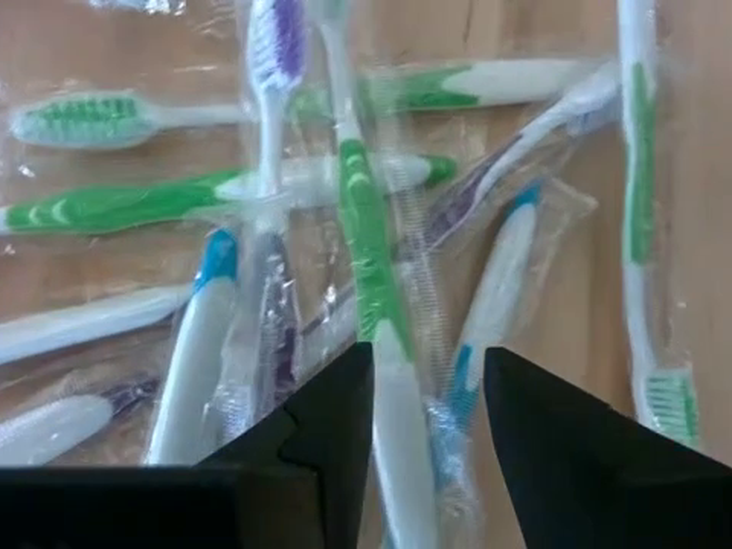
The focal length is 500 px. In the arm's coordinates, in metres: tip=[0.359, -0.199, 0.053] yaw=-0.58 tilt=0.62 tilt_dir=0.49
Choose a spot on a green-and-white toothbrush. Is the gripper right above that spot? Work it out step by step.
Green-and-white toothbrush: at (369, 261)
Where the gripper would land: (399, 365)
Offset right in the picture: about -0.007 m
Offset up in the picture: about 0.028 m
Picture right, in the arm's axes = (cos(yaw), sin(yaw)) = (cos(-0.58), sin(-0.58)) = (0.836, -0.548)
Picture up, in the arm's axes = (-sin(yaw), cos(yaw)) = (0.548, 0.836)
Move = offset right * picture right + offset up * picture up = -0.007 * (0.836, -0.548) + 0.028 * (0.548, 0.836) = (0.009, 0.027) m
New position = tip + move = (0.359, -0.199) + (0.009, 0.027) = (0.368, -0.172) m
Distance to move = sqrt(0.009^2 + 0.027^2) = 0.028 m
Lined up (within 0.02 m)? 0.028 >= 0.02, so no
